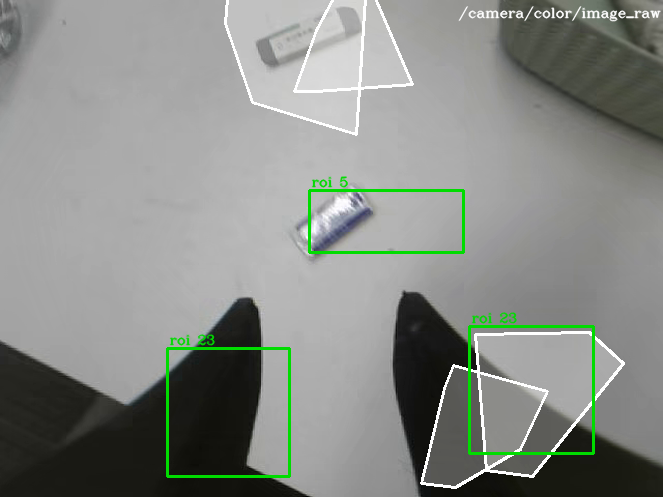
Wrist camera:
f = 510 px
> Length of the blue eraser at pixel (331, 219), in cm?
5.1 cm
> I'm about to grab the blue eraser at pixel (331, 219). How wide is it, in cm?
2.2 cm
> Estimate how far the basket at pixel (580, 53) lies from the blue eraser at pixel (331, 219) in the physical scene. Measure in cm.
15.4 cm
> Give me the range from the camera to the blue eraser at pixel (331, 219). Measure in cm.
30.7 cm
